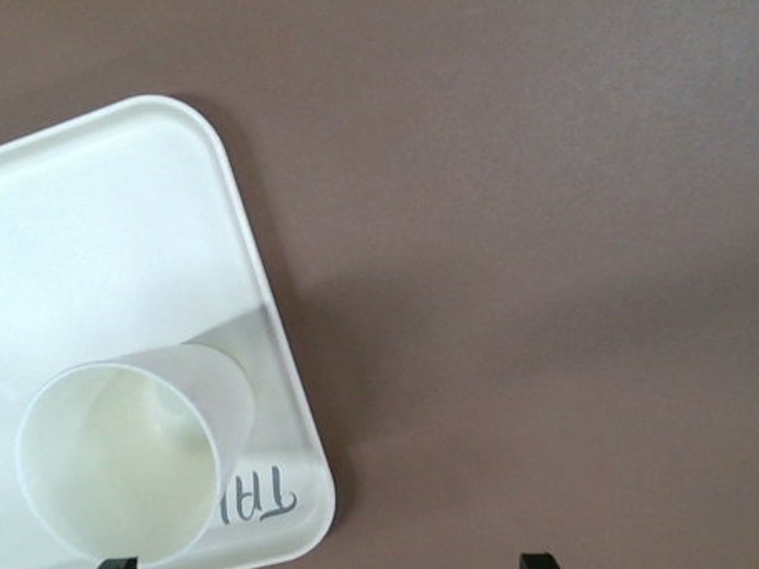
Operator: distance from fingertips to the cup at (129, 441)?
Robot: Close to 17.1 cm.
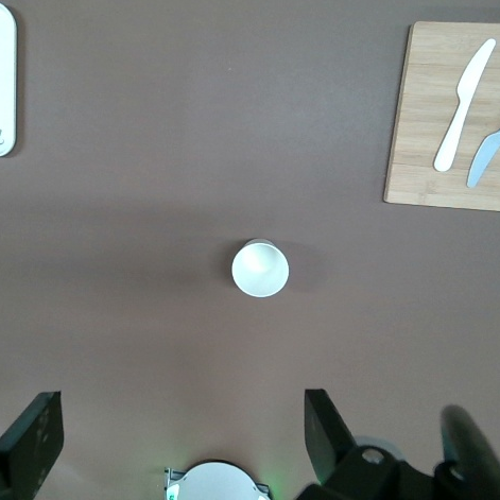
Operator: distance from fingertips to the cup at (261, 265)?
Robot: Close to 44.7 cm.
